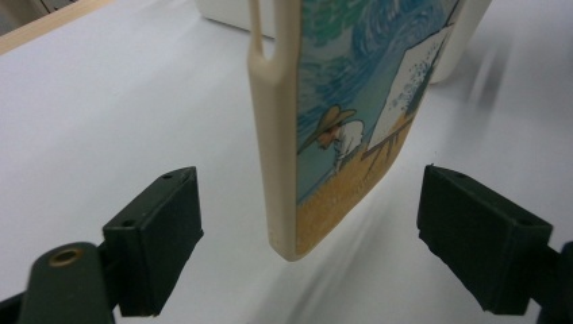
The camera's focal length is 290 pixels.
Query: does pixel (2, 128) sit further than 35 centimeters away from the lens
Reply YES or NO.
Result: NO.
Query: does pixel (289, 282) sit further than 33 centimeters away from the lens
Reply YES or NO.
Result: NO.
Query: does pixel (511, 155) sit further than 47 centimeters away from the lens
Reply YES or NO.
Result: NO.
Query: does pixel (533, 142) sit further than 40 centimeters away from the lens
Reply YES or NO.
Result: NO.
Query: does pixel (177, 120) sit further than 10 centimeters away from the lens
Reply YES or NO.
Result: YES.
